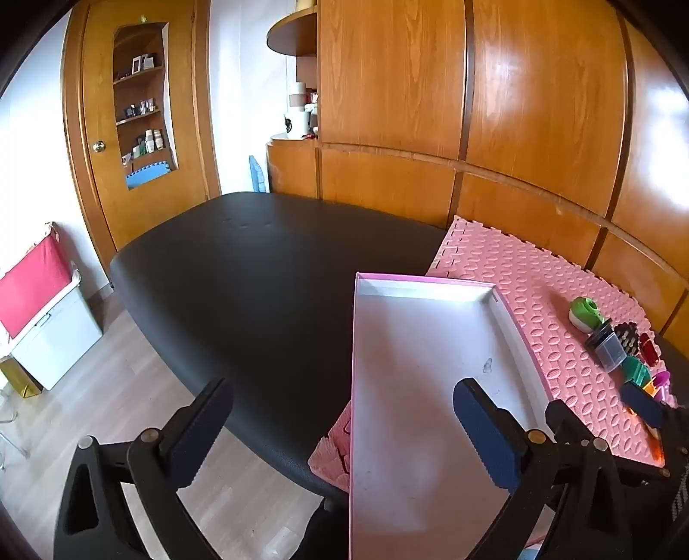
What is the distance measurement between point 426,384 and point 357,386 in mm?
66

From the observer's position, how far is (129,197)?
1150 millimetres

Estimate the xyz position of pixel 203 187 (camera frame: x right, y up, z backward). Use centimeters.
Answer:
(-101.4, 82.3, -159.8)

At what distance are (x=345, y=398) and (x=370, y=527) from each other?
13.2 centimetres

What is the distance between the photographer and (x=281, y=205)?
27.89 inches

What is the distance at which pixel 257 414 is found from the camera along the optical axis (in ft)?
0.800

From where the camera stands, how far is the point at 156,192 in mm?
1319

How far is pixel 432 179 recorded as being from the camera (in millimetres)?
554

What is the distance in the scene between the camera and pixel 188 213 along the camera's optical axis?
2.332 ft

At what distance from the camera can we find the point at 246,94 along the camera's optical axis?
1.142 meters

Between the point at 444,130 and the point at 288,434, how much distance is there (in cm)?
62.4

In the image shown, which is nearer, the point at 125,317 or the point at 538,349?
the point at 538,349

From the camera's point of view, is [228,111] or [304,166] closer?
[304,166]

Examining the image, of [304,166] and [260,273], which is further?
[304,166]

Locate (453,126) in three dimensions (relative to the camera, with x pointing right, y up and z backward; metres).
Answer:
(0.241, 0.383, -0.451)

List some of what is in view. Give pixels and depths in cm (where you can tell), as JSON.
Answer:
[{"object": "red cover", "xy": [34, 282]}, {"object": "black padded table", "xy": [258, 266], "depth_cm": 45.4}]

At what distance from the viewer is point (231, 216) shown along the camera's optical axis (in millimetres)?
663

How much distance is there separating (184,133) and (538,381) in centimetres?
204.8
